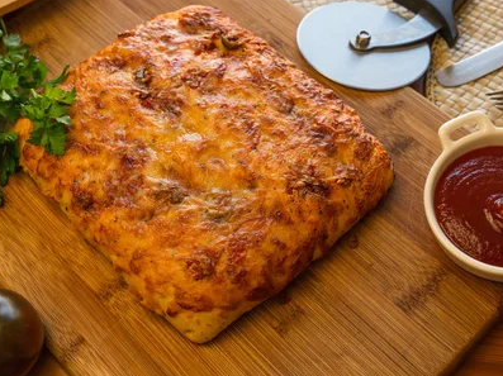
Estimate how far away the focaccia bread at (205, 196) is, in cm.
61.4
